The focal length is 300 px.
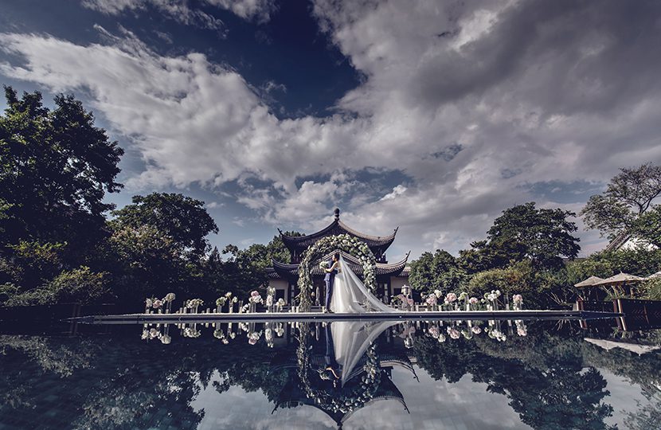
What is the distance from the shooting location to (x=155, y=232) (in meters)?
21.2

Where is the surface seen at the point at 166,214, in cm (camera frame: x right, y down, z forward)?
(-1756, -4, 3228)

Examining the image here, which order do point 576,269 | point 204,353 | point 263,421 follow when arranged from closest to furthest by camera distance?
point 263,421, point 204,353, point 576,269

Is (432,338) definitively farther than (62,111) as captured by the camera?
No

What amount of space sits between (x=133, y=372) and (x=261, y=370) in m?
1.82

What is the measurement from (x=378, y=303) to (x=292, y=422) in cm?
1208

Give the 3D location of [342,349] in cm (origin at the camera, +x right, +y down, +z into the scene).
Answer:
(24, 262, 587)

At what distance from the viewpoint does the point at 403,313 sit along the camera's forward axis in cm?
1322

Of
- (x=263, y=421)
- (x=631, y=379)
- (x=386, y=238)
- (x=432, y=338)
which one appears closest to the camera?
(x=263, y=421)

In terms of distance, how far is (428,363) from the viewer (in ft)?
15.6

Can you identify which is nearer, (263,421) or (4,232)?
(263,421)

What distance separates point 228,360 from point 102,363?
197 cm

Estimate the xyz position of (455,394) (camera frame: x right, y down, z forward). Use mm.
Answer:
(1334, 1922, 3234)

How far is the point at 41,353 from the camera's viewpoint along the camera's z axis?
577cm

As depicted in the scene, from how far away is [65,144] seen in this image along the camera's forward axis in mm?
15875

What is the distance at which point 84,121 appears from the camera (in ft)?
56.0

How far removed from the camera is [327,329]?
32.0ft

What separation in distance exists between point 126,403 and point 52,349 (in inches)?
188

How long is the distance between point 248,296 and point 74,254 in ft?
41.3

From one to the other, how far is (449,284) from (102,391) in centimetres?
2586

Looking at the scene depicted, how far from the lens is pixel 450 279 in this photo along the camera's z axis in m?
25.6

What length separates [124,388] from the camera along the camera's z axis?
3541mm

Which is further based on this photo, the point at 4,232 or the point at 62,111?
the point at 62,111
